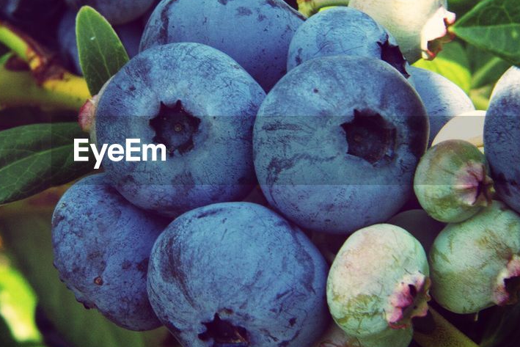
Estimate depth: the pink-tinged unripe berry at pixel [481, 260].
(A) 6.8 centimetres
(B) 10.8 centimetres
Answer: (B)
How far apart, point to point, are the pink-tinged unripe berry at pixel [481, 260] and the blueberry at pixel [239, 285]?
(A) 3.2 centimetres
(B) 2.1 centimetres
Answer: (B)
